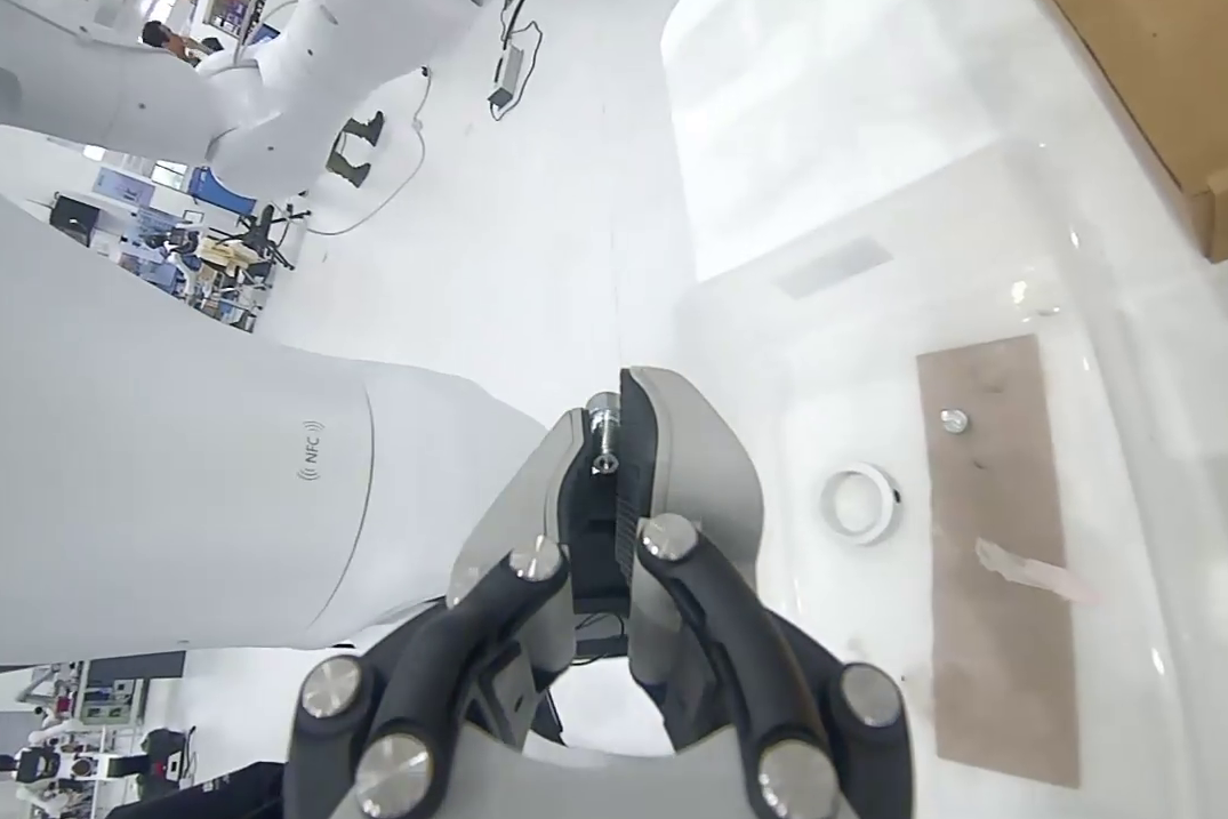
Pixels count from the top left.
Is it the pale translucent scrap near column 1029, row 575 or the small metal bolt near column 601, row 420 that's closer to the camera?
The small metal bolt

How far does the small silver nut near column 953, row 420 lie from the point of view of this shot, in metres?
0.300 m

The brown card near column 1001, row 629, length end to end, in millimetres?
216 mm

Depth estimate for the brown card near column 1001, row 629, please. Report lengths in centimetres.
26.4 cm

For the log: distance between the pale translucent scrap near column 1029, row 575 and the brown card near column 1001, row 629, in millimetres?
30 mm

